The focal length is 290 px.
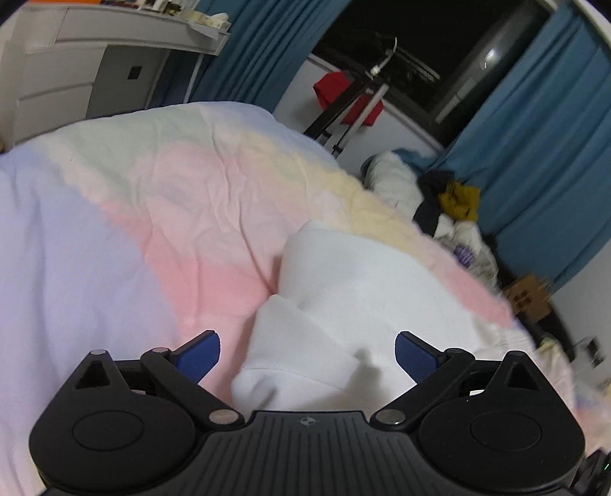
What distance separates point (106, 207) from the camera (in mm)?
201

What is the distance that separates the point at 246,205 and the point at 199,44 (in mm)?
1410

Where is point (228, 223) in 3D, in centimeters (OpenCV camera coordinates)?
(-8.7, -4.7, 29.7)

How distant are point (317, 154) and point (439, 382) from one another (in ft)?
1.861

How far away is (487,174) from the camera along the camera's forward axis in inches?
54.93

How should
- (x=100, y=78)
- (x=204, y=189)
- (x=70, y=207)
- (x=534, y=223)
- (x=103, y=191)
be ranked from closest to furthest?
(x=70, y=207) < (x=103, y=191) < (x=204, y=189) < (x=100, y=78) < (x=534, y=223)

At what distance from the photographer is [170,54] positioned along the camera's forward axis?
1307mm

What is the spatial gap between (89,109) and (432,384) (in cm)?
190.5

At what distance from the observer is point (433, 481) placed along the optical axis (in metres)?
0.039

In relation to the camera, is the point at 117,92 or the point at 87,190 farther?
the point at 117,92

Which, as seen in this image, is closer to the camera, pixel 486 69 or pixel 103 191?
pixel 103 191

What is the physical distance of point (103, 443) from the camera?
1.61 inches

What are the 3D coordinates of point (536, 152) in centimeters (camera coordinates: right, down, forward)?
(137.4, -69.3, 122.3)

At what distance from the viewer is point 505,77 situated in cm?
101.2

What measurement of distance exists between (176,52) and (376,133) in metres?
1.392

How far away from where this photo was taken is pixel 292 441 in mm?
52

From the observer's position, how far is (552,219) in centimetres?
138.0

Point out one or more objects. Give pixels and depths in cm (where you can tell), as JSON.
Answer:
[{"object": "pastel quilt", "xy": [126, 213], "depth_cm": 21.4}, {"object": "white garment", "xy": [343, 289]}]
